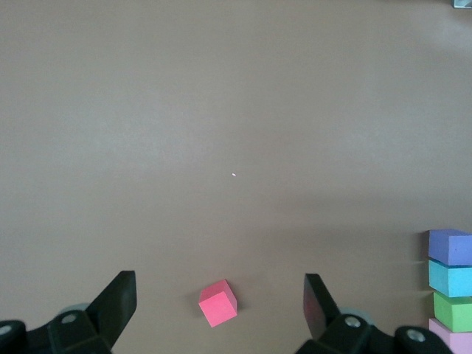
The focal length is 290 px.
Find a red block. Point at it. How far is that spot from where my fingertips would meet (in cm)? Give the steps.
Where the fingertips would meet: pixel (220, 288), depth ~ 16.4 cm
Red block: pixel (218, 303), depth ~ 58.6 cm
Ahead = object depth - fingertip depth = 58.6 - 16.4 = 42.2 cm
Right of the fingertips ~ -3.0 cm
Down from the fingertips ~ 19.1 cm
Distance = sqrt(ahead**2 + right**2 + down**2) = sqrt(42.2**2 + (-3.0)**2 + 19.1**2) = 46.4 cm
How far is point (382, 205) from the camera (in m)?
0.639
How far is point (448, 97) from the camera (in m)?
0.628
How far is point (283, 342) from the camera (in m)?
0.654
